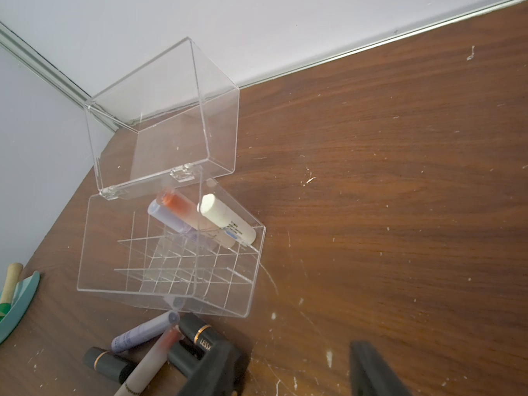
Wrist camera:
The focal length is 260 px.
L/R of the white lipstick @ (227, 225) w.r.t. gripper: left
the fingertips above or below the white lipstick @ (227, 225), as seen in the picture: below
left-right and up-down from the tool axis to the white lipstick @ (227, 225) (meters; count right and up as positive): [-0.051, -0.041]
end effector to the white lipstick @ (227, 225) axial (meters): 0.155
